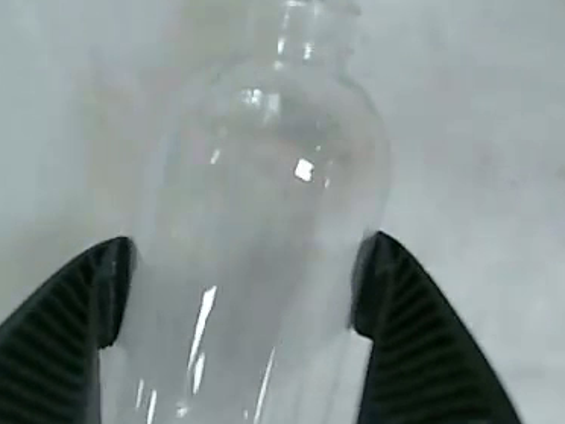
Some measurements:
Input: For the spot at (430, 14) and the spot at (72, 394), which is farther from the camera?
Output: The spot at (430, 14).
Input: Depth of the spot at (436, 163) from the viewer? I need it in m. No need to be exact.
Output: ~0.14 meters.
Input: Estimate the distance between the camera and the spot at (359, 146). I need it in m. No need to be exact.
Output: ~0.14 meters.
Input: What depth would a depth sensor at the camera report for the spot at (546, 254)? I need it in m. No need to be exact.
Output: ~0.14 meters.
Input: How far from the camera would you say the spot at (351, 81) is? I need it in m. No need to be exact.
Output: ~0.14 meters.
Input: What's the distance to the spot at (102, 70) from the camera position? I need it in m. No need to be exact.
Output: ~0.14 meters.
